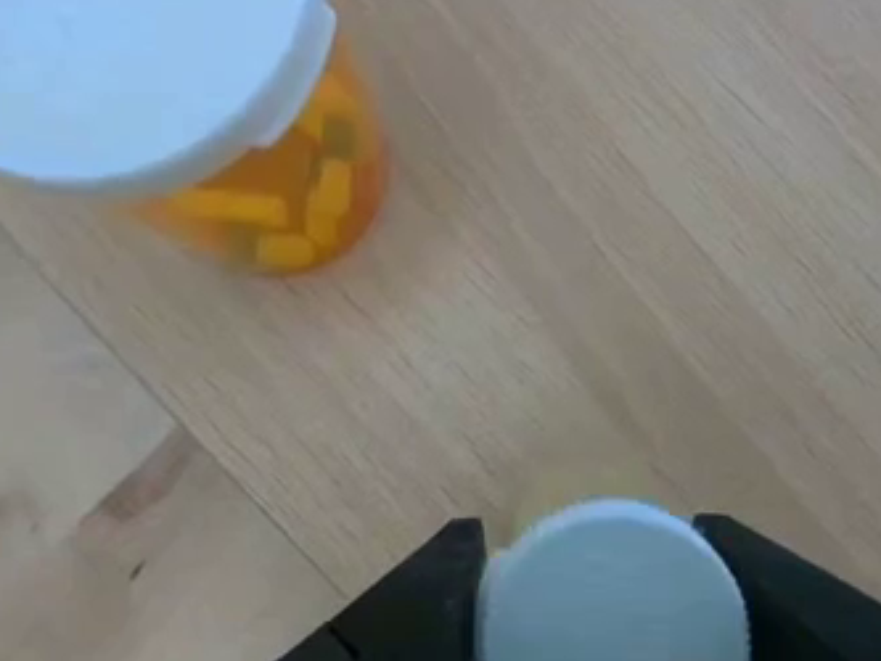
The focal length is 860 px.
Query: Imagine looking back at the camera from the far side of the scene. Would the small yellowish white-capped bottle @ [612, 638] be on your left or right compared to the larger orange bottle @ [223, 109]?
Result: left
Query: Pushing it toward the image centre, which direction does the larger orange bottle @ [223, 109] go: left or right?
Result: right
